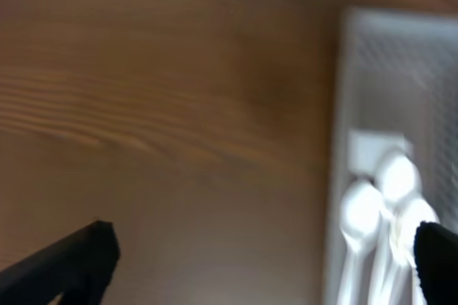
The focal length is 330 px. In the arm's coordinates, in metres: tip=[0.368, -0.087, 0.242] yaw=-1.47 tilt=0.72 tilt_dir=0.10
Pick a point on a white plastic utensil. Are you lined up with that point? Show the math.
White plastic utensil: pixel (401, 250)
Going straight down, the gripper lands at: (258, 221)
Error right in the picture ≈ 0.143 m
Error up in the picture ≈ -0.027 m
Picture right, in the arm's axes = (cos(yaw), sin(yaw)) = (cos(-1.47), sin(-1.47)) = (0.101, -0.995)
Picture up, in the arm's axes = (-sin(yaw), cos(yaw)) = (0.995, 0.101)
Move = error right × picture right + error up × picture up = 0.143 × (0.101, -0.995) + (-0.027) × (0.995, 0.101) = (-0.012, -0.145) m
New position = tip + move = (0.368, -0.087) + (-0.012, -0.145) = (0.356, -0.232) m
Length of the move = √((-0.012)² + (-0.145)²) = 0.145 m
Lined up (within 0.02 m)? 0.145 ≥ 0.02, so no
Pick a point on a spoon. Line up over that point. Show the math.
Spoon: pixel (363, 203)
Going straight down, the gripper lands at: (258, 221)
Error right in the picture ≈ 0.107 m
Error up in the picture ≈ 0.019 m
Picture right, in the arm's axes = (cos(yaw), sin(yaw)) = (cos(-1.47), sin(-1.47)) = (0.101, -0.995)
Picture up, in the arm's axes = (-sin(yaw), cos(yaw)) = (0.995, 0.101)
Move = error right × picture right + error up × picture up = 0.107 × (0.101, -0.995) + 0.019 × (0.995, 0.101) = (0.030, -0.105) m
New position = tip + move = (0.368, -0.087) + (0.030, -0.105) = (0.398, -0.192) m
Length of the move = √(0.030² + (-0.105)²) = 0.109 m
Lined up before the move (within 0.02 m)? 0.109 ≥ 0.02, so no
